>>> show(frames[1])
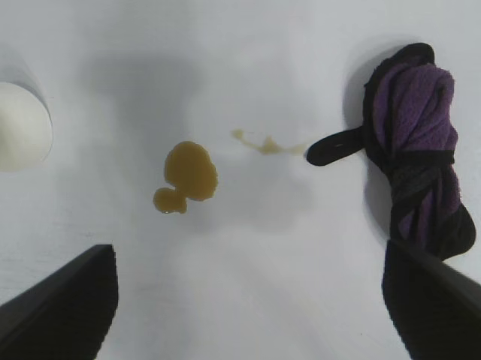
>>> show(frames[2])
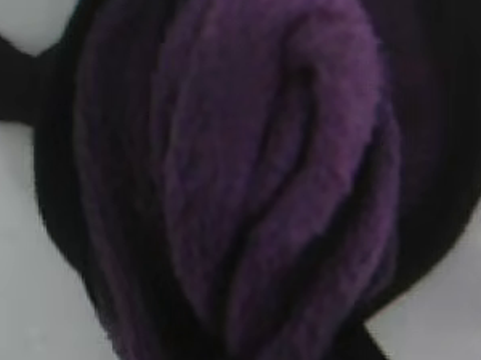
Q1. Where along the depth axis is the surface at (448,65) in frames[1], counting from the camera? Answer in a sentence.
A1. The surface at (448,65) in frames[1] appears at a camera distance of 25 centimeters.

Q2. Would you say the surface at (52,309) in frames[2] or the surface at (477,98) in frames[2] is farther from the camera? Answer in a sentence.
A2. Between the surface at (52,309) in frames[2] and the surface at (477,98) in frames[2], the one lying at greater depth is the surface at (52,309) in frames[2].

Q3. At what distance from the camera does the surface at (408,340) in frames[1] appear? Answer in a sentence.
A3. Measured from the camera, the surface at (408,340) in frames[1] is 11 centimeters away.

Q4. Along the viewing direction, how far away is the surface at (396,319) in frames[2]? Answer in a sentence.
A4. The distance between the camera and the surface at (396,319) in frames[2] comes out to 15 centimeters.

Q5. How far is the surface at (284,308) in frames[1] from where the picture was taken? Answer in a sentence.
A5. The surface at (284,308) in frames[1] lies at roughly 28 centimeters from the camera.

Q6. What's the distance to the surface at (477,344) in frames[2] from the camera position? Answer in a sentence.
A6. Along the camera's viewing axis, the surface at (477,344) in frames[2] is 15 centimeters out.

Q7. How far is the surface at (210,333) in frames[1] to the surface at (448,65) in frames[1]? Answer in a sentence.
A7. The direct distance between the surface at (210,333) in frames[1] and the surface at (448,65) in frames[1] works out to 25 centimeters.

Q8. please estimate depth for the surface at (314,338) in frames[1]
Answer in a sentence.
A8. Relative to the camera, the surface at (314,338) in frames[1] sits at a depth of 27 centimeters.

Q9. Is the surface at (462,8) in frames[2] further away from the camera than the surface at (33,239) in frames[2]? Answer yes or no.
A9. No

